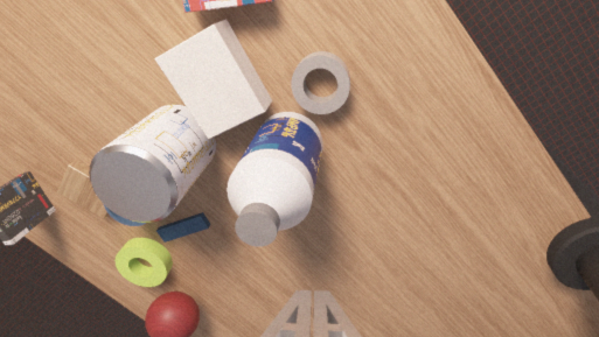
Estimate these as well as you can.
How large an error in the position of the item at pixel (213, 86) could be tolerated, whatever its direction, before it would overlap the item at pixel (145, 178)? About 0.006 m.
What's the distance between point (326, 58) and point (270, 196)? About 0.140 m.
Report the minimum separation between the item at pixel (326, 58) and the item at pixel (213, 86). About 0.027 m.
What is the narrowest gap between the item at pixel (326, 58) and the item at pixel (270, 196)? About 0.013 m.
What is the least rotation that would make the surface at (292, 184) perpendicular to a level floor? About 35°.
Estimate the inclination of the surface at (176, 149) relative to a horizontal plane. About 90°.
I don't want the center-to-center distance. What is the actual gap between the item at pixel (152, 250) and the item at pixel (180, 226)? About 0.015 m.
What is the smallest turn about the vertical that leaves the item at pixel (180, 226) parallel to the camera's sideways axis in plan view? About 24°.
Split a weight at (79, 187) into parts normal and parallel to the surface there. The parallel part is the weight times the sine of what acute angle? About 0°.
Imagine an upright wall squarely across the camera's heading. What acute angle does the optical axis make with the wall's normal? About 62°.
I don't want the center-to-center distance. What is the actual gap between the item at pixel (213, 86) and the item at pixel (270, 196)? About 0.013 m.
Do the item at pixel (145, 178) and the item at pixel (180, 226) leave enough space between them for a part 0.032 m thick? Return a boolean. True
